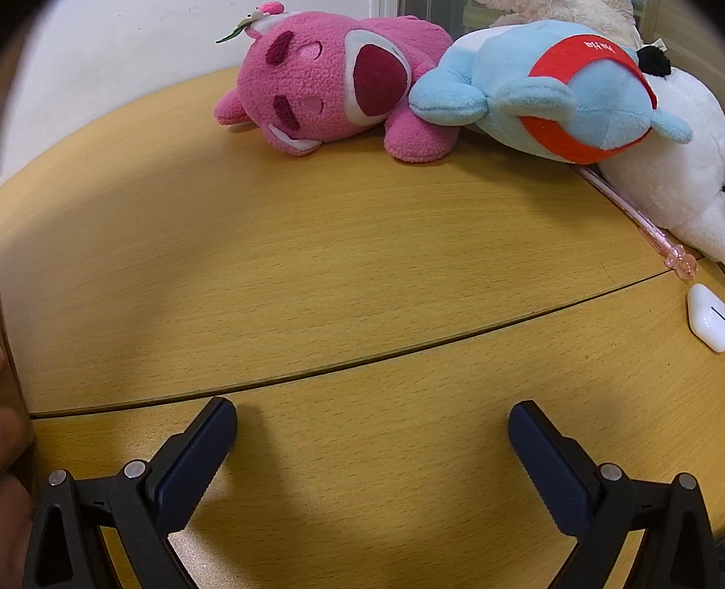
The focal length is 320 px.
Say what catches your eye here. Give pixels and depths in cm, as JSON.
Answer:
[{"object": "pink plush", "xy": [334, 86], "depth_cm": 18.0}]

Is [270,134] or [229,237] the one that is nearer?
[229,237]

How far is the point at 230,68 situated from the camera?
552 mm

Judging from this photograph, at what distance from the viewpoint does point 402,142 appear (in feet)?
0.687

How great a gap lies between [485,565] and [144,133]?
535 mm

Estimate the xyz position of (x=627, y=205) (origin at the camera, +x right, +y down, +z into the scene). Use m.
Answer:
(0.215, -0.076, 0.187)

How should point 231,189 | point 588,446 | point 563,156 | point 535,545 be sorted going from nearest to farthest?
point 535,545, point 588,446, point 563,156, point 231,189

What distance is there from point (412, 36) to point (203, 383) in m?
0.319

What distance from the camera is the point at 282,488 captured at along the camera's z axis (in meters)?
0.095

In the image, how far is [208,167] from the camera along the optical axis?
23.2 cm

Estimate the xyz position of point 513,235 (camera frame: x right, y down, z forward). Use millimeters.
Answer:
(88, -36, 171)

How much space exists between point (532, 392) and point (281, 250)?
13.9 centimetres

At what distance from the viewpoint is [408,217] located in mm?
180

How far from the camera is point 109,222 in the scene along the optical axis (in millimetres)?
199

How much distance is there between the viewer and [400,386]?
4.68 inches

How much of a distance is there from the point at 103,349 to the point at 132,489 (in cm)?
11.2

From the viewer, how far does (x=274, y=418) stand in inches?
4.39

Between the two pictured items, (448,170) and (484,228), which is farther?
(448,170)
